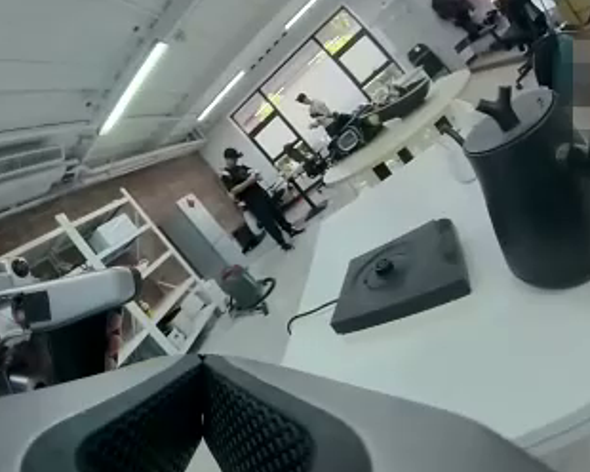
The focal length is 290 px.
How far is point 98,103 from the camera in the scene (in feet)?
7.962

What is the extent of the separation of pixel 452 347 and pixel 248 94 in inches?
224.34

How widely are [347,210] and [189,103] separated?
13.872 ft

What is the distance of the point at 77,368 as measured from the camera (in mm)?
170

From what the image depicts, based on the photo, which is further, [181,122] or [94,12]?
[181,122]

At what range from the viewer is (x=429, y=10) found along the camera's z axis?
4.500 m

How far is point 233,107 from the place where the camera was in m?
5.243

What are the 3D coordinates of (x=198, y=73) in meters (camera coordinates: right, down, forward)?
(-1.337, -2.477, 3.772)

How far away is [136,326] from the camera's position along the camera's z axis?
7.905 ft

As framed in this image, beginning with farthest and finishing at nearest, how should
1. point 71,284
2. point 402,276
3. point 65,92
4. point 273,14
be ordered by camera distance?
point 273,14, point 65,92, point 402,276, point 71,284

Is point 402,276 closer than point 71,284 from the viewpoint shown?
No

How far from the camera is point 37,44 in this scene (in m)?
1.242

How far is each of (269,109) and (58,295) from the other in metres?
5.557

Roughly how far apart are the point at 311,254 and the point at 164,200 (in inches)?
105.98

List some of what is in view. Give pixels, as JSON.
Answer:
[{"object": "kettle", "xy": [543, 193]}]

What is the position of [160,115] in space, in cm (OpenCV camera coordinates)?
(-204.7, -193.7, 395.5)

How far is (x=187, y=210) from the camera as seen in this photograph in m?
3.960

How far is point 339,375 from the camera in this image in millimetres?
365
